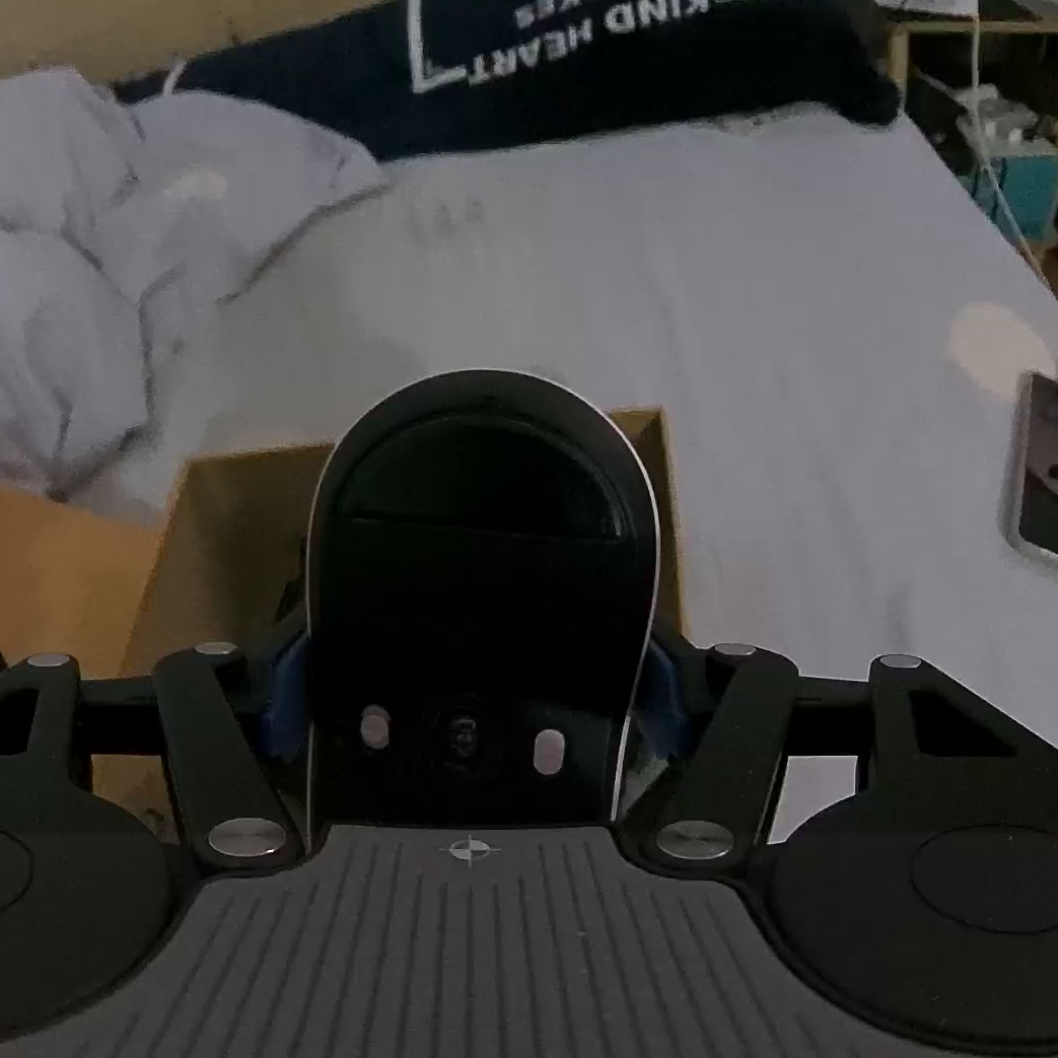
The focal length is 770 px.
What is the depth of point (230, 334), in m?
0.698
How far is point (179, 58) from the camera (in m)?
0.995
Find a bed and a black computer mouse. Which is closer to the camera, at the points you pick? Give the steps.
Bed: pixel (735, 282), depth ≈ 57.8 cm
Black computer mouse: pixel (481, 565), depth ≈ 10.6 cm
Comparison: 10.6 < 57.8
Closer: black computer mouse
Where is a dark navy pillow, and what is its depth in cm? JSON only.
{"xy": [582, 26], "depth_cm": 72.8}
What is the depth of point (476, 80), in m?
0.777
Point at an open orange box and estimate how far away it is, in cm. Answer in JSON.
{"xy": [222, 523], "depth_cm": 47.0}
